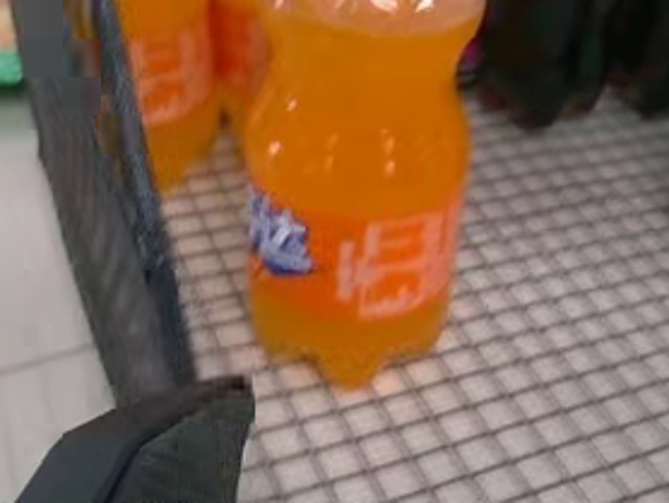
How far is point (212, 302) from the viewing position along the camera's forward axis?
316 mm

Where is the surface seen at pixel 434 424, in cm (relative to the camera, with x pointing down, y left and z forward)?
(5.1, -2.9, 27.3)

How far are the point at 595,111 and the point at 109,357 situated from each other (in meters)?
0.248

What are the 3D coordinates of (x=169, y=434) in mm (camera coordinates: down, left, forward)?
(16, 14, 85)

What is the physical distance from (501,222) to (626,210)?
5.2 cm

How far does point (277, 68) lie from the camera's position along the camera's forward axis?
23.9 centimetres

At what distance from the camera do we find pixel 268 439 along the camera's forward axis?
26.8 cm

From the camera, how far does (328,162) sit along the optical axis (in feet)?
0.786

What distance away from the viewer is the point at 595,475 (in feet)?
0.837

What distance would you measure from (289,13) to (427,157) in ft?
0.161

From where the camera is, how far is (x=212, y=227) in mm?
346

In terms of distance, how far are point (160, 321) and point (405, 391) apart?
150 mm

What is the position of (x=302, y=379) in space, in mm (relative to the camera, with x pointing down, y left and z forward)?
(39, 9, 288)

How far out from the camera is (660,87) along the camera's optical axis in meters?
0.411

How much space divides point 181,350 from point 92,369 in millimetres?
155

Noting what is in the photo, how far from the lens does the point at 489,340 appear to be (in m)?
0.300

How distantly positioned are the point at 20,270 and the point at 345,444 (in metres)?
0.130

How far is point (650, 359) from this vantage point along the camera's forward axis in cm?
29.5
